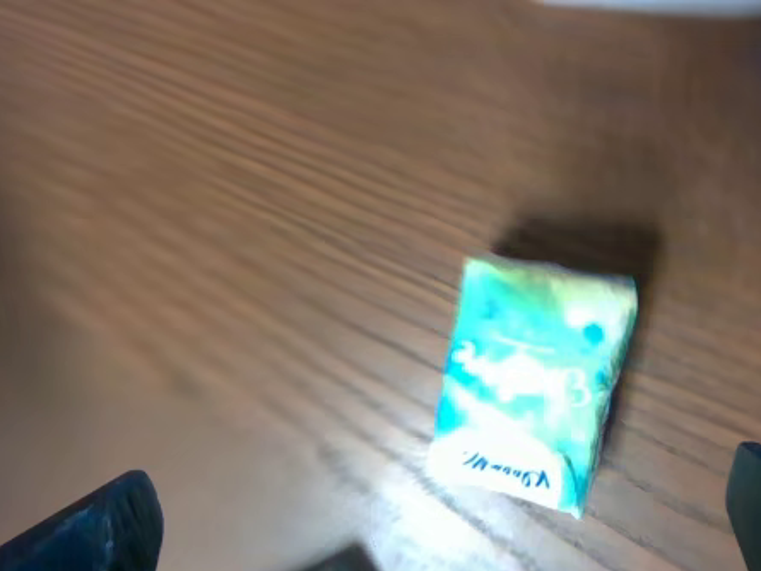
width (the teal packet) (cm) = 5.1
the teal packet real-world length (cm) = 7.3
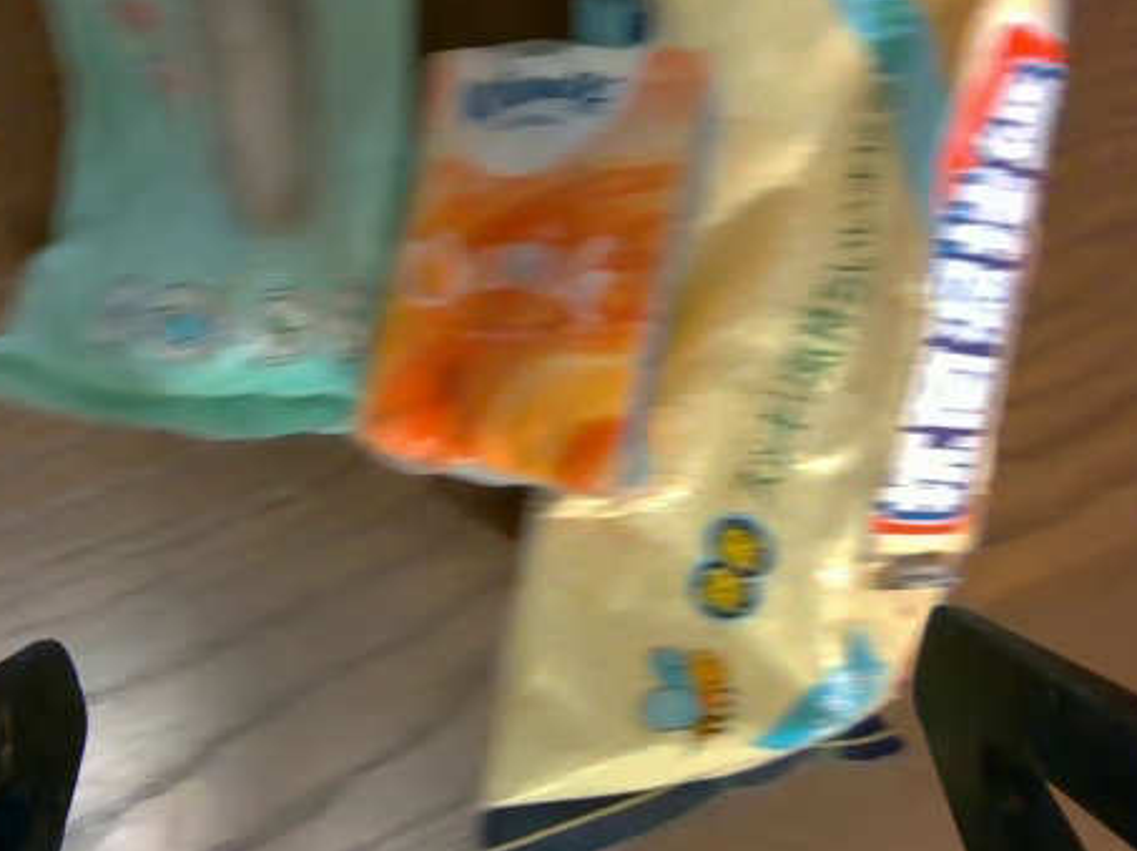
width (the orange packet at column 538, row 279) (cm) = 4.1
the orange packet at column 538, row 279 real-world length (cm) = 6.9
